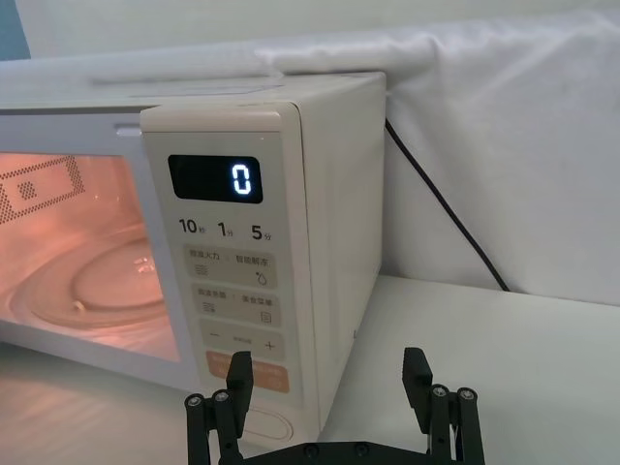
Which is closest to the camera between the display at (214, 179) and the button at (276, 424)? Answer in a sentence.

Of the display at (214, 179) and the button at (276, 424), nearest the camera position is the display.

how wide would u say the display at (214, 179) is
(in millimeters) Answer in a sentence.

The span of the display at (214, 179) from edge to edge is 23 millimeters.

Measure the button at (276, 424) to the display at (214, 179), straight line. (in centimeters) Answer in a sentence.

The segment joining the button at (276, 424) and the display at (214, 179) has a length of 17.4 centimeters.

